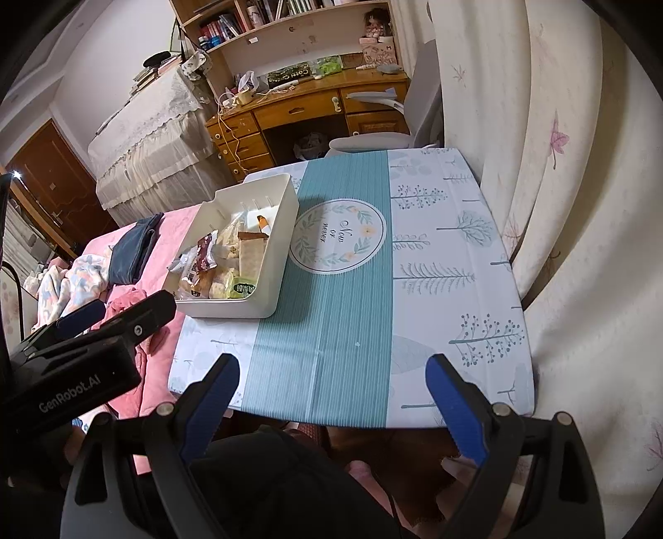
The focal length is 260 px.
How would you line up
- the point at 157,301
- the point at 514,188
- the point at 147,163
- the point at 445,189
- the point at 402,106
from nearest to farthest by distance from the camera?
the point at 157,301, the point at 514,188, the point at 445,189, the point at 402,106, the point at 147,163

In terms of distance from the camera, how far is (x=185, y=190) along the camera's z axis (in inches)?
58.92

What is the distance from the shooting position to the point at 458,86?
0.402m

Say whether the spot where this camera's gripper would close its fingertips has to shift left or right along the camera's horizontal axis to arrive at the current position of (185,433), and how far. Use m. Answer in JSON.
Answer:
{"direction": "left", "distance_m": 0.050}

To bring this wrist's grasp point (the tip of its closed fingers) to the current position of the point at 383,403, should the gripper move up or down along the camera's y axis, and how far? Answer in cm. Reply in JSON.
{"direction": "down", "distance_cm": 12.8}

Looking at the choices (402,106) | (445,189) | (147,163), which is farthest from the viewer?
(147,163)

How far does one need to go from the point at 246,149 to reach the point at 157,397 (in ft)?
4.536

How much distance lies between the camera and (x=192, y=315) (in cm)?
47.2

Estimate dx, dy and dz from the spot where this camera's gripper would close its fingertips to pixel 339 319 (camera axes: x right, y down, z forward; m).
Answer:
(0.009, 0.018, 0.278)

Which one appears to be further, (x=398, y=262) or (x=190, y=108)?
(x=190, y=108)

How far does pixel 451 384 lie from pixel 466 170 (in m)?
0.613

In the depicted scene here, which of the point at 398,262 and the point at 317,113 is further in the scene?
the point at 317,113

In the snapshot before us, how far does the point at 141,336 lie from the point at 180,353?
0.431 m

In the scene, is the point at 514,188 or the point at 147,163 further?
the point at 147,163

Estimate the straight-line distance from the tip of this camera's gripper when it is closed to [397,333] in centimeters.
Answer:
26.4

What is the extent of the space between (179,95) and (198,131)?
309mm

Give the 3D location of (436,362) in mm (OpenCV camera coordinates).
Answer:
(46, 34, 104)

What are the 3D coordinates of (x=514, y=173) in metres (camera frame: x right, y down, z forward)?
(0.286, -0.177, 0.296)

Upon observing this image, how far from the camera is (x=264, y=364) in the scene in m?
0.395

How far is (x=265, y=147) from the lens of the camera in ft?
4.304

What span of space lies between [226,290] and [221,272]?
39 mm

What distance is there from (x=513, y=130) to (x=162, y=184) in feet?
6.496

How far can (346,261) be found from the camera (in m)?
0.463

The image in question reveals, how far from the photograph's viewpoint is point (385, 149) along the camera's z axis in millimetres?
634

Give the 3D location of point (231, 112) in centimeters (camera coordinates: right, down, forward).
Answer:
(-57.6, -99.1, 111.9)

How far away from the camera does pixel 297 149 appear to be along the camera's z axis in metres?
1.585

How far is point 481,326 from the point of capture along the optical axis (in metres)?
0.342
